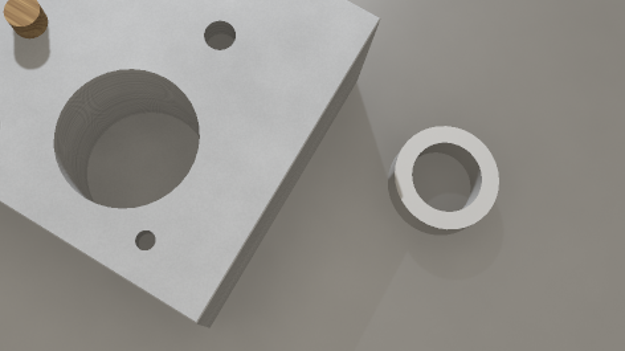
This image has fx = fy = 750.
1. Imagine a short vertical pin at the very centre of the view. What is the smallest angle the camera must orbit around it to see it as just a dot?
13°
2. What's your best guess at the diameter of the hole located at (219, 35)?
1.2 centimetres
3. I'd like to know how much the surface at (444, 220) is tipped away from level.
1°
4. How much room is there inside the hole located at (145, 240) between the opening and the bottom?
0.8 centimetres
